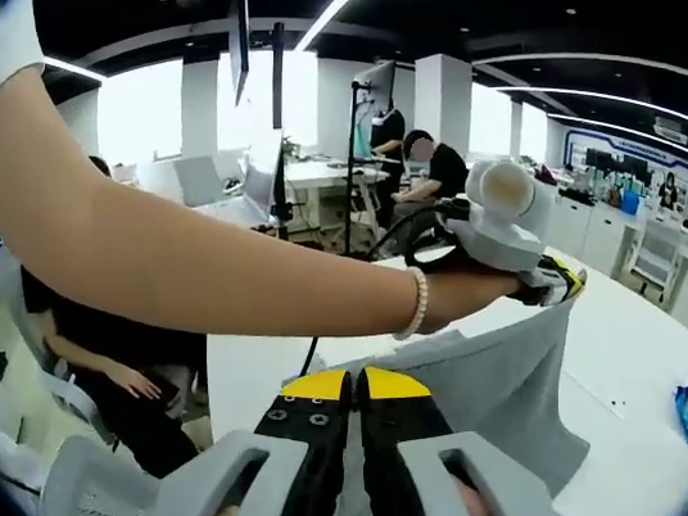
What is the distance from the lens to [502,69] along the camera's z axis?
374.9cm

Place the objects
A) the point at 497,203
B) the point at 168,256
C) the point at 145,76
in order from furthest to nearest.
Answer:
the point at 145,76, the point at 497,203, the point at 168,256

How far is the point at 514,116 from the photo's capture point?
189.11 inches

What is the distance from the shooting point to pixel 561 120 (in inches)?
182.64

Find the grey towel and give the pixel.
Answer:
[506, 379]

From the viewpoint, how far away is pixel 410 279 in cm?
18.0

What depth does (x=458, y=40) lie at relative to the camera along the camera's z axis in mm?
3048

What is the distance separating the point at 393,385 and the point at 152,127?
17.612 ft

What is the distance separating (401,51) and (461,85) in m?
1.291

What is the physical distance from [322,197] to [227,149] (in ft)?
8.665

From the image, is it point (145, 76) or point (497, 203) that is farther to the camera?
point (145, 76)

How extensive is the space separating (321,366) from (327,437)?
0.380 meters

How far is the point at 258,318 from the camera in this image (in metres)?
0.140

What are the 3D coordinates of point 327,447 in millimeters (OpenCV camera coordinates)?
(-5, 53, 63)

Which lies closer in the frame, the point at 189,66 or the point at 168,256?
the point at 168,256

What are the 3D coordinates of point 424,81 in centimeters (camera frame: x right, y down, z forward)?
(146.1, -320.4, 403.5)

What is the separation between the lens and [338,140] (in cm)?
479.4

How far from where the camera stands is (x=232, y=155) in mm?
4341
